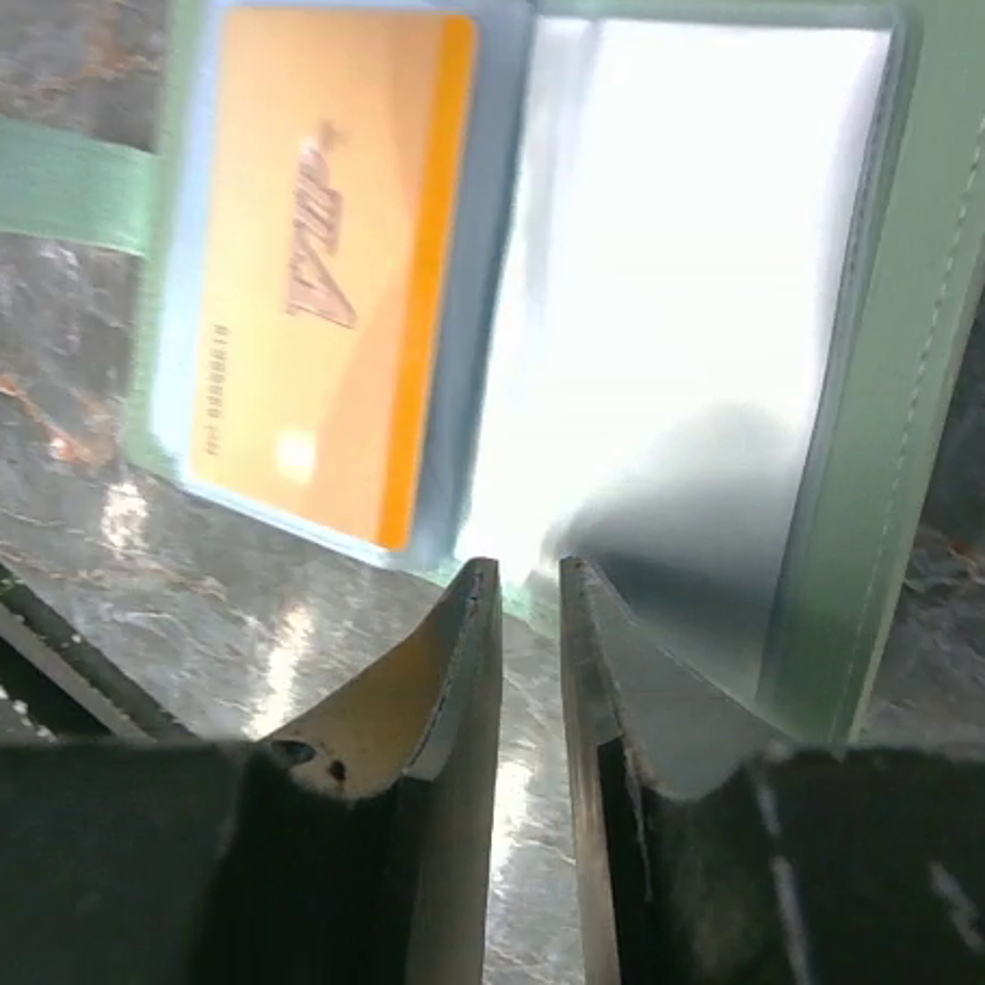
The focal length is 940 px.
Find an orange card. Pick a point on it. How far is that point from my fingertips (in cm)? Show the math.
Where the fingertips would meet: at (531, 576), depth ≈ 14.9 cm
Orange card: at (343, 81), depth ≈ 15.1 cm
Ahead = object depth − fingertip depth = 15.1 − 14.9 = 0.2 cm
Right of the fingertips ≈ -3.1 cm
Down from the fingertips ≈ -8.0 cm
Straight-line distance = √(ahead² + right² + down²) = √(0.2² + (-3.1)² + (-8.0)²) = 8.6 cm
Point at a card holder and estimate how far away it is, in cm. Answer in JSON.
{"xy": [628, 384], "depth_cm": 14.5}
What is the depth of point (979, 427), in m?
0.12
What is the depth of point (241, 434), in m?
0.17
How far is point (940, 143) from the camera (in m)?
0.12
